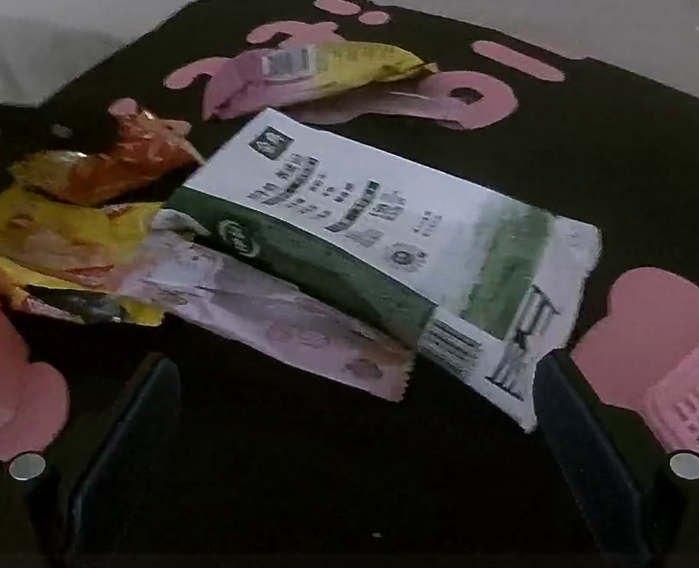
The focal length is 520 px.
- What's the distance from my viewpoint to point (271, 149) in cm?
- Approx. 20.8 cm
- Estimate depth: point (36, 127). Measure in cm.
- Approx. 16.0 cm
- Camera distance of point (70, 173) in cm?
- Approx. 21.9 cm
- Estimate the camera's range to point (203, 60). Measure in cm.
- Approx. 31.7 cm
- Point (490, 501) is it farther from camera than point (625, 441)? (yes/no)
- Yes
